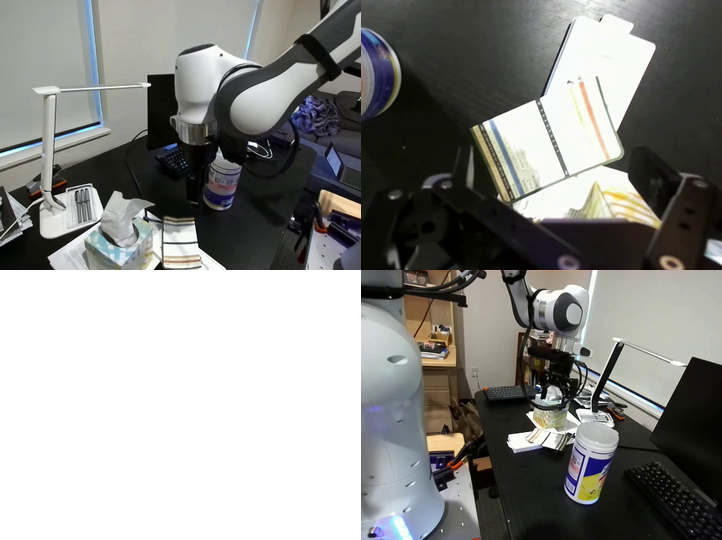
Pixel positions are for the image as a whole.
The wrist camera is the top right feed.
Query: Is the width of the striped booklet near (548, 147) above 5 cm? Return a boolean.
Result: True
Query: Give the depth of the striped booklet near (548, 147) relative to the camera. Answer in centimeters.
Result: The camera is 33.8 cm from the striped booklet near (548, 147).
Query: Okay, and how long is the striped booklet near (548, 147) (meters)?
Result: Probably 0.151 m.
